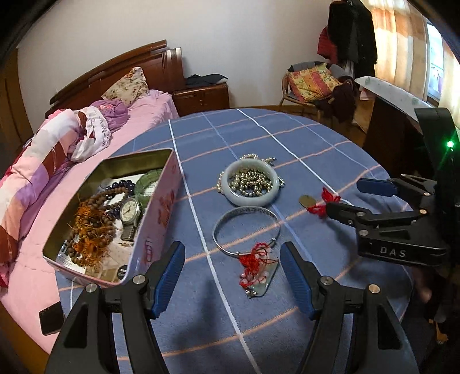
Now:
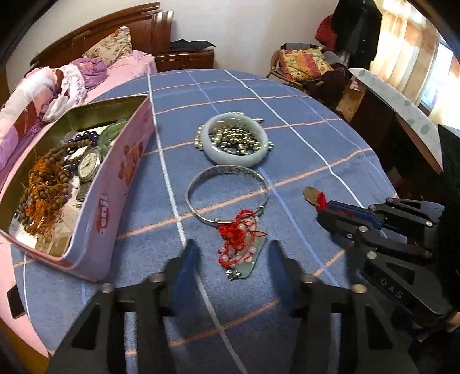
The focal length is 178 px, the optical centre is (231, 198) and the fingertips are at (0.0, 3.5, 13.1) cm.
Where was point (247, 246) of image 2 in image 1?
[261, 271]
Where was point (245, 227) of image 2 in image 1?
[259, 257]
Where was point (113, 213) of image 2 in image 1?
[155, 251]
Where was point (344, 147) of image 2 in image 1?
[352, 170]
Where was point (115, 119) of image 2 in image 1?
[146, 169]
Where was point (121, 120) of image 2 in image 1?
[152, 171]
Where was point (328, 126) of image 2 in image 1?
[336, 151]
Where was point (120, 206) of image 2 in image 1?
[160, 245]
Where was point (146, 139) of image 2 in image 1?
[176, 187]
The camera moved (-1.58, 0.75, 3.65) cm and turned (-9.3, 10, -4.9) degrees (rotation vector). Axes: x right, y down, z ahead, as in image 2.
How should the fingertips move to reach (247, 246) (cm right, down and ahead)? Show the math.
Match in image 1: (261, 271)
Lens distortion: too large to triangulate
Estimated depth ≈ 12.1 cm
Right of the camera = (x - centre x) * depth / focal length = (247 - 231) * 12.1 / 178 = 1.1 cm
Down from the camera = (y - centre y) * depth / focal length = (246 - 198) * 12.1 / 178 = 3.3 cm
From the fingertips = (right, down, depth) - fingertips = (1.1, 3.3, 12.1) - (0.0, 3.5, 13.1) = (1.1, -0.2, -1.0) cm
Would closing now pinch that exact spot? yes
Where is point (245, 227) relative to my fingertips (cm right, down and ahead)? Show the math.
Match in image 1: (259, 257)
Lens distortion: small
Corrected for the turn = (259, 257) rotated by (9.3, -10, 4.9) degrees = (224, 227)
Parallax in x = 224 - 245 = -21 px
Pixels from centre = 224 - 231 = -7 px
Depth = (focal length * move right - pixels from centre * move ahead) / parallax = (178 * (-1.58) - (-7) * 3.65) / (-21) = (-281.24 - (-25.55)) / (-21) = -255.69 / (-21) = 12.2 cm
Right of the camera = (x - centre x) * depth / focal length = (245 - 231) * 12.2 / 178 = 1.0 cm
Down from the camera = (y - centre y) * depth / focal length = (227 - 198) * 12.2 / 178 = 2.0 cm
From the fingertips = (right, down, depth) - fingertips = (1.0, 2.0, 12.2) - (0.0, 3.5, 13.1) = (1.0, -1.5, -0.9) cm
Would closing now pinch that exact spot? maybe
